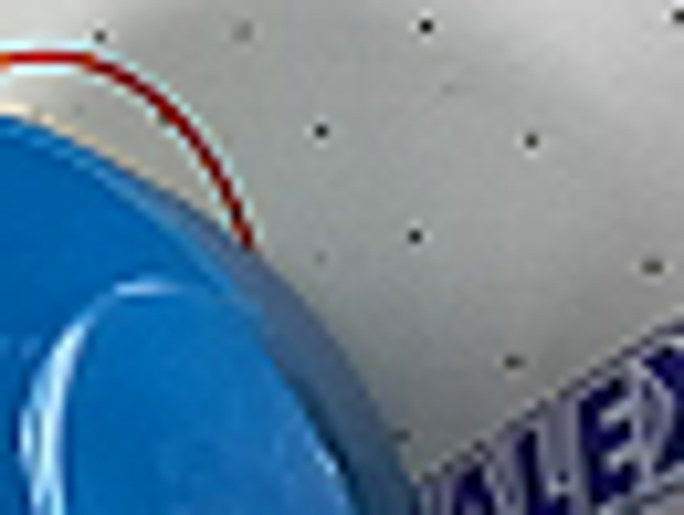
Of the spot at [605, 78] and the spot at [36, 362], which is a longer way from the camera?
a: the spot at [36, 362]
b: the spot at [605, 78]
a
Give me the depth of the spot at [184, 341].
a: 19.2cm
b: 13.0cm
a
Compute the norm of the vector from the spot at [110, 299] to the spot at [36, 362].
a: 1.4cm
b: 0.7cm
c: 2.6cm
c
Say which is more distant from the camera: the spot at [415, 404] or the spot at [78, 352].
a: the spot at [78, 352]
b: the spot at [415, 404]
a
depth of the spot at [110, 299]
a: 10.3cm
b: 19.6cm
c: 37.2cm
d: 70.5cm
b
